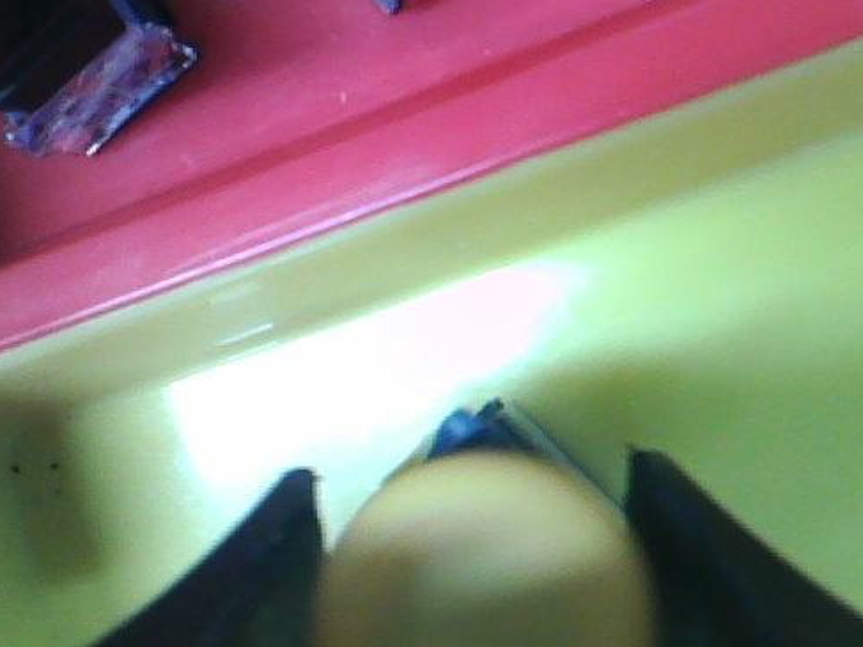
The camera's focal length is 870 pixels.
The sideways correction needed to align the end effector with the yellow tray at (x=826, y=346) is 6.2cm right.
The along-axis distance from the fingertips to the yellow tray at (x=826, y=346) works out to 4.9cm.
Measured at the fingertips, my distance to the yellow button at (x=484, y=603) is 2.6cm.
